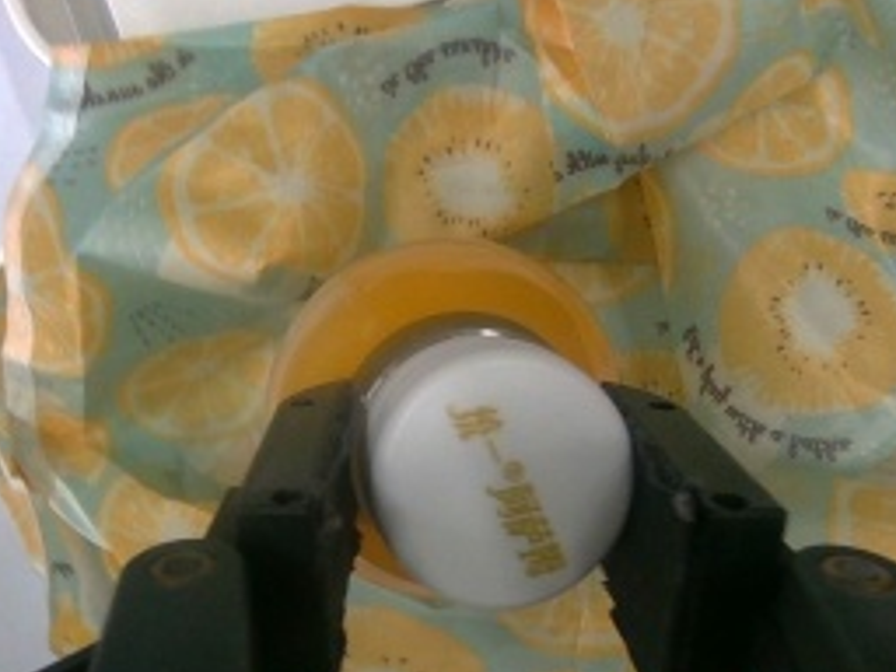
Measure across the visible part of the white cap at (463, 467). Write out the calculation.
Real size ≈ 3.2 cm
Opposite edges: (365, 467), (631, 467)
Apparent size = 631 - 365 = 266 px
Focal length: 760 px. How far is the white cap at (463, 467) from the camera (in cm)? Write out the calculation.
Distance from the camera = focal length · real size / apparent size = 760 · 3.2 / 266 = 9.1 cm
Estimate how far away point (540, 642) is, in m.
0.182
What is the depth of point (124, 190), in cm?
15.6
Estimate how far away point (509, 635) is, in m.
0.179
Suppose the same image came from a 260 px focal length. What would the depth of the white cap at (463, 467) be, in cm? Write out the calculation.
Distance from the camera = focal length · real size / apparent size = 260 · 3.2 / 266 = 3.1 cm
